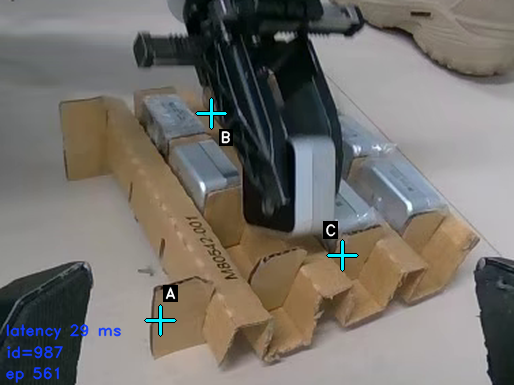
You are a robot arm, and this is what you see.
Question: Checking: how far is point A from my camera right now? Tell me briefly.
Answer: 0.221 metres or so.

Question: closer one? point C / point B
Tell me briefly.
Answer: Point C, I think.

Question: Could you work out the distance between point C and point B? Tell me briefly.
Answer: They're about 0.123 metres apart.

